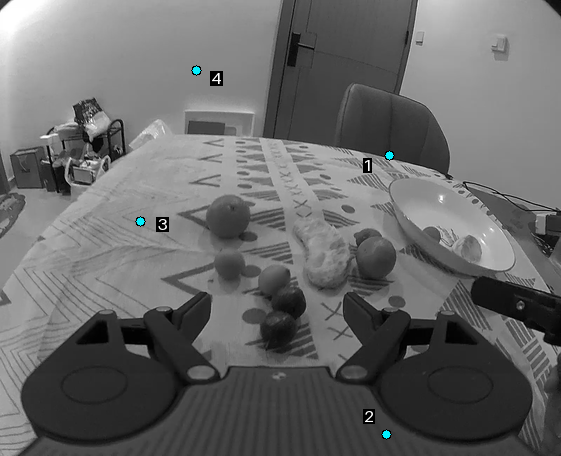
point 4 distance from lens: 137.4 cm
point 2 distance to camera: 3.7 cm
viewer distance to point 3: 24.8 cm
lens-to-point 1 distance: 83.1 cm
